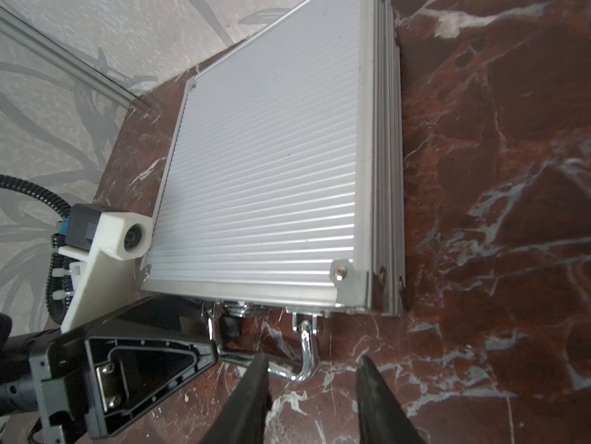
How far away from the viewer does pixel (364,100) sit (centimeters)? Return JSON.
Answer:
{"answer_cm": 15.2}
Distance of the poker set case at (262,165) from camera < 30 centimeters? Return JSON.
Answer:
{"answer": true}
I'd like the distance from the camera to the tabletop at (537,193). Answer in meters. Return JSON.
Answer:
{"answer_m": 0.125}
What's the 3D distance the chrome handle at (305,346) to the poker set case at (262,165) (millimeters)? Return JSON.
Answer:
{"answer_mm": 118}
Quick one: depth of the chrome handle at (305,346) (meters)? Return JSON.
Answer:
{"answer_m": 0.158}
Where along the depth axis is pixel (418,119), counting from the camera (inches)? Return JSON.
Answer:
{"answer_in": 6.9}
